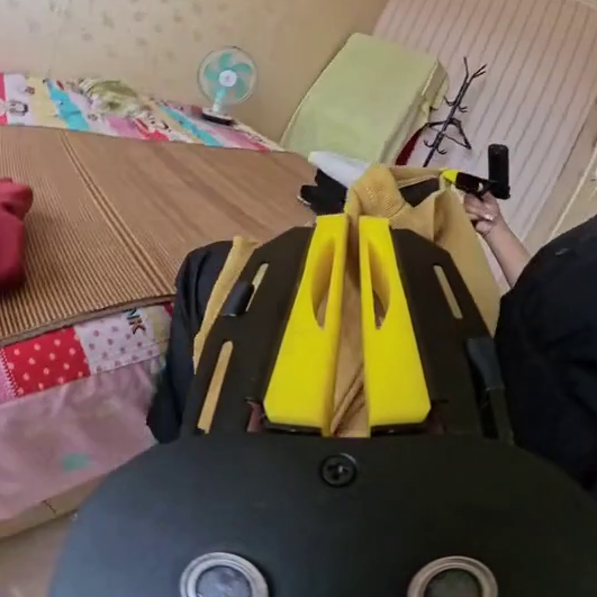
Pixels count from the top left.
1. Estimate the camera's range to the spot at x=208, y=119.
170.9 centimetres
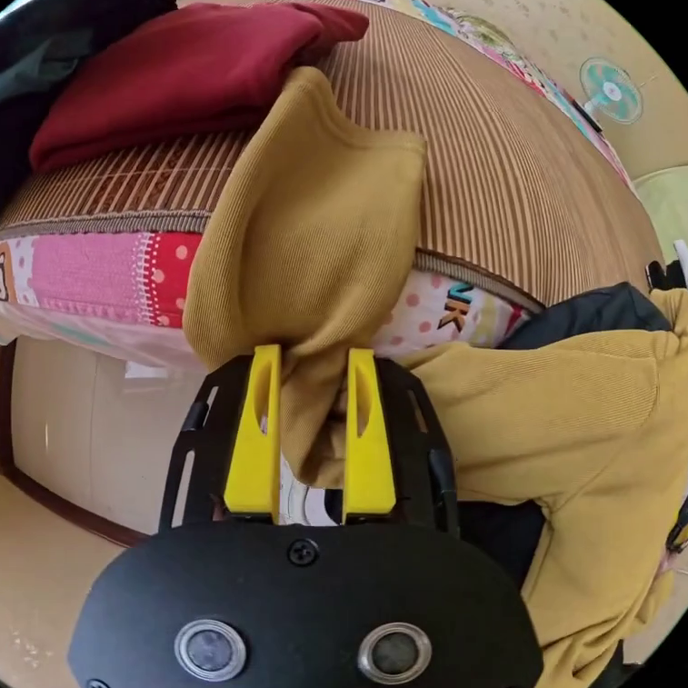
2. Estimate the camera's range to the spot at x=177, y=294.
13.7 centimetres
